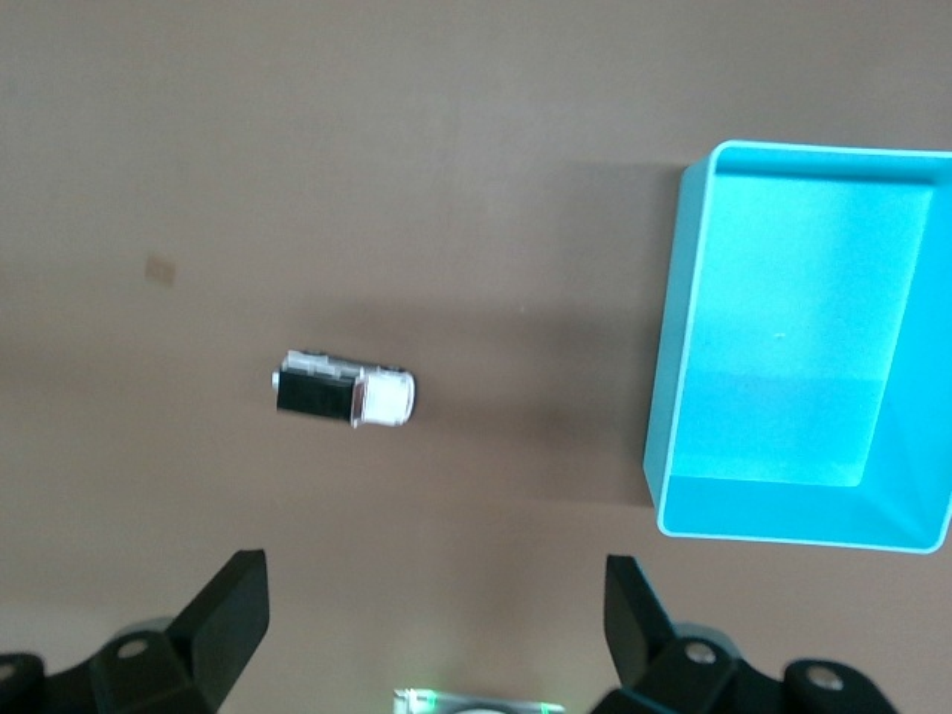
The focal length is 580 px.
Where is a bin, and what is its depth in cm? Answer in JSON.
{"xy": [671, 374], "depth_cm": 48.7}
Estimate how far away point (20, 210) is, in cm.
54.7
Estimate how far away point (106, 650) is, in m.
0.105
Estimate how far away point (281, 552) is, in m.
0.628
